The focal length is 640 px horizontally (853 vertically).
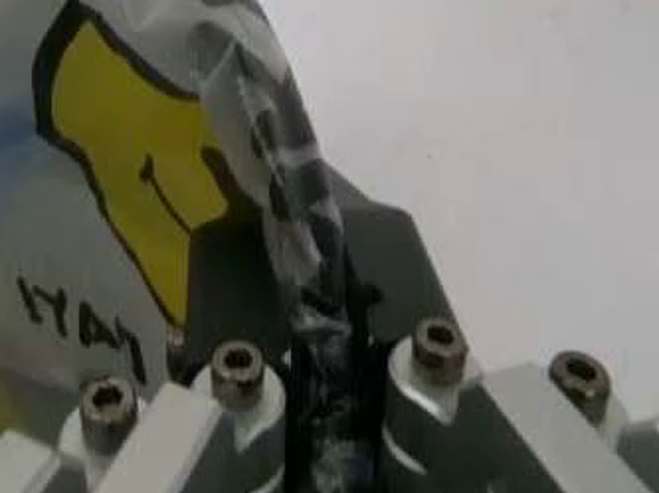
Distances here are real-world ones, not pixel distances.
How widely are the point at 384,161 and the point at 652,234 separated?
157 millimetres

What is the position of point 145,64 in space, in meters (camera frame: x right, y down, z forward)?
(-0.035, -0.026, 0.115)

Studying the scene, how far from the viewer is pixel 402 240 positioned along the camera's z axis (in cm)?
11.5

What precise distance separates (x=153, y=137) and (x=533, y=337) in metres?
0.344

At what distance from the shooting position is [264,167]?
0.106 metres

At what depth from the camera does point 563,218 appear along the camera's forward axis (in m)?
0.411

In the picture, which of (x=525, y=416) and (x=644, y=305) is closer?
(x=525, y=416)

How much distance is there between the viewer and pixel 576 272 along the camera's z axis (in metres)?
0.417

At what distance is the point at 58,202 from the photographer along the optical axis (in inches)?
5.48

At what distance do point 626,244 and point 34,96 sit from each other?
37.0 centimetres

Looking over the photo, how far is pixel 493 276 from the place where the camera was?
0.415 meters

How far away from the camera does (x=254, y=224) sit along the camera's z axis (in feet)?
0.387

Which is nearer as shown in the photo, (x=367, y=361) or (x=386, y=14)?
(x=367, y=361)

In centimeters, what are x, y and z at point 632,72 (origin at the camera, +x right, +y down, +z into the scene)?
(17.0, -7.6, 39.5)

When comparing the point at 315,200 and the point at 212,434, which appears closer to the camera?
the point at 212,434

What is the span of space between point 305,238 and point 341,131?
30.0 cm

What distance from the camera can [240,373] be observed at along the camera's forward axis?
9.0cm

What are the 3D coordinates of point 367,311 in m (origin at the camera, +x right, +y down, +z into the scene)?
(0.005, 0.007, 0.100)

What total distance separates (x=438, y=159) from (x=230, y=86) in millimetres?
308

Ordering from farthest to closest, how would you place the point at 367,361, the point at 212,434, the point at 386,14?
the point at 386,14 > the point at 367,361 > the point at 212,434

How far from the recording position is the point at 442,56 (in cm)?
39.5

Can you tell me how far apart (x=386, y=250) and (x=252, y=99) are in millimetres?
30

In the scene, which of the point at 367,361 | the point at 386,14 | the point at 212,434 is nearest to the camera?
the point at 212,434
